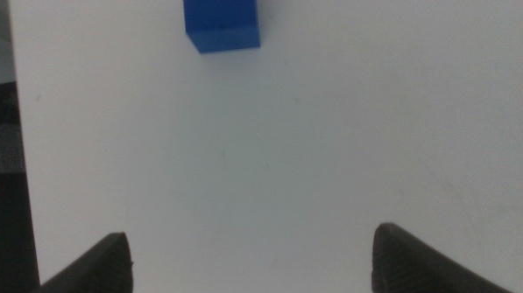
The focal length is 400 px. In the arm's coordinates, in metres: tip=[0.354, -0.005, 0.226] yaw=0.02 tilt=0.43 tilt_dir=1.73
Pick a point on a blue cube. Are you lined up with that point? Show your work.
Blue cube: at (222, 24)
Going straight down, the gripper lands at: (266, 211)
Error right in the image: about -0.024 m
Error up in the image: about 0.134 m
Image right, in the arm's axes = (cos(yaw), sin(yaw)) = (cos(0.02), sin(0.02)) = (1.000, 0.020)
Image up, in the arm's axes = (-sin(yaw), cos(yaw)) = (-0.020, 1.000)
Move = error right * image right + error up * image up = -0.024 * (1.000, 0.020) + 0.134 * (-0.020, 1.000) = (-0.027, 0.134) m
New position = tip + move = (0.354, -0.005) + (-0.027, 0.134) = (0.327, 0.129) m
Distance to move = sqrt((-0.027)^2 + 0.134^2) = 0.137 m
Lined up (within 0.02 m)? 0.137 >= 0.02, so no
